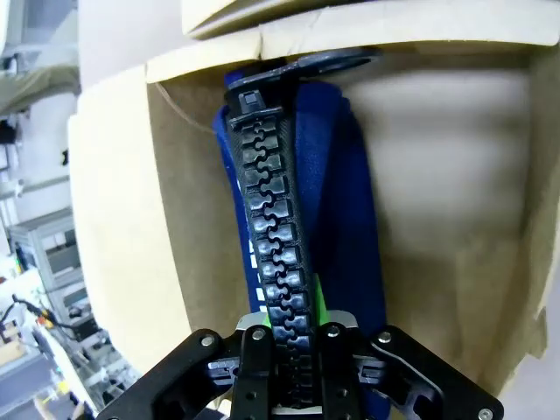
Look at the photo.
Q1. Give the depth of point [234, 280] relative to the camera.
Options: 4 in | 8 in
A1. 8 in

Q2. Depth estimate for point [325, 45], please.
Options: 4 in | 8 in
A2. 4 in

Q3. Which of these is closer to the viewer: point [209, 357] or point [184, 159]?
Options: point [209, 357] | point [184, 159]
A3. point [209, 357]

Q4. Quick one: depth of point [49, 298]?
Options: 100 in | 48 in
A4. 48 in

Q5. Point [444, 116] — depth?
Options: 2 in | 3 in | 6 in
A5. 6 in

